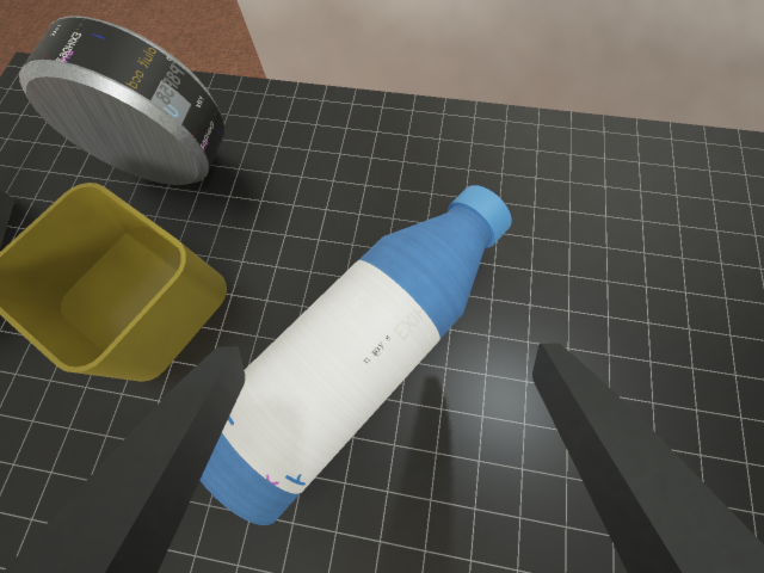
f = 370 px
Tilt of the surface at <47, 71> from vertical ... 42°
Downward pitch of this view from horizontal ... 71°
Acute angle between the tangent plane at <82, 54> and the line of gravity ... 78°
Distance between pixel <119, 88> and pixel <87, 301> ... 0.117 meters
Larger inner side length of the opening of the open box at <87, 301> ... 0.074 meters
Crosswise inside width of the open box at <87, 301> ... 0.066 meters
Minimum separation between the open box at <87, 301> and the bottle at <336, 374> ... 0.043 meters
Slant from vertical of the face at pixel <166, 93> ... 34°
